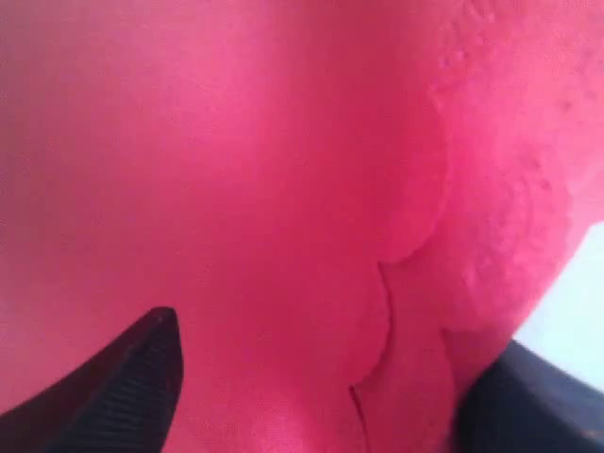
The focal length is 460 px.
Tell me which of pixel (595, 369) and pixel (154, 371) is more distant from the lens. Pixel (595, 369).
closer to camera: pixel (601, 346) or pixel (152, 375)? Pixel (152, 375).
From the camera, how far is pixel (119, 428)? 67 mm.
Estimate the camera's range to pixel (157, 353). 95 mm.
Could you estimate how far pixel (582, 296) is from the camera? 112 mm.
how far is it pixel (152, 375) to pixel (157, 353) 12 mm.
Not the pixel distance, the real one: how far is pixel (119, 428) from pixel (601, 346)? 109 mm.
